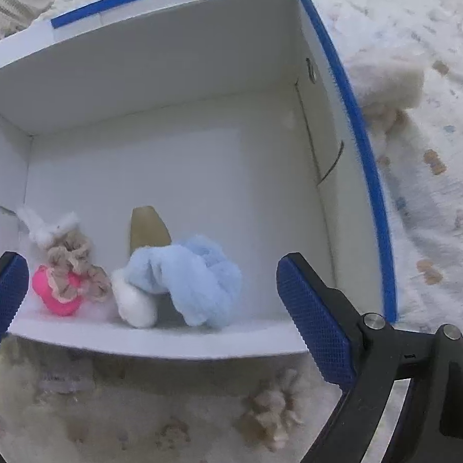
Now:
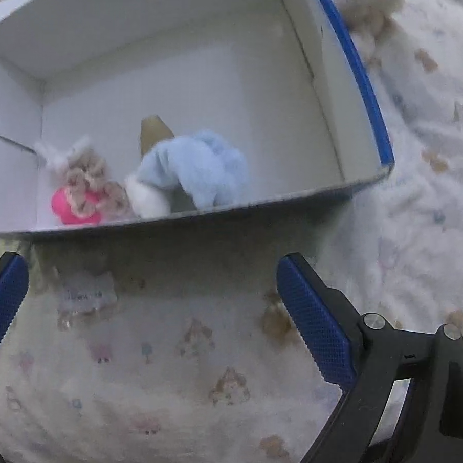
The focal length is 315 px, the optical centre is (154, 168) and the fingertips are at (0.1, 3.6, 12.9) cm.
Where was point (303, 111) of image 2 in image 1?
[305, 215]
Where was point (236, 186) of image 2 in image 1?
[229, 309]
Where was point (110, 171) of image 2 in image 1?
[95, 254]
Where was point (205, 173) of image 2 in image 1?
[200, 297]
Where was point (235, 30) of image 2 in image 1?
[244, 114]
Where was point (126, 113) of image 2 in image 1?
[117, 193]
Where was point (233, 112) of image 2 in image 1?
[231, 210]
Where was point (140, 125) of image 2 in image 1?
[132, 213]
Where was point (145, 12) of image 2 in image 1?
[150, 83]
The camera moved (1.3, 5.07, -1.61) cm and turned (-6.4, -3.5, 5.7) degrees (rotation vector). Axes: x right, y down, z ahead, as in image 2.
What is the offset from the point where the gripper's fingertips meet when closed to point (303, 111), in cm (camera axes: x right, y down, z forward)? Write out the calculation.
Same point in image 1: (305, 215)
Lens distortion: too large to triangulate
Depth by eye ≈ 25.5 cm
Right of the camera ≈ 13.2 cm
Down from the camera ≈ -5.1 cm
Offset = (right, down, depth) − fingertips = (13.2, -5.1, 25.5) − (0.1, 3.6, 12.9) = (13.1, -8.7, 12.6) cm
Between the fingers? no
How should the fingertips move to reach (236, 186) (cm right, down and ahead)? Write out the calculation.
Same point in image 1: (229, 309)
Lens distortion: too large to triangulate
Depth by eye ≈ 20.7 cm
Right of the camera ≈ 5.5 cm
Down from the camera ≈ 1.3 cm
Offset = (right, down, depth) − fingertips = (5.5, 1.3, 20.7) − (0.1, 3.6, 12.9) = (5.4, -2.3, 7.8) cm
Between the fingers? no
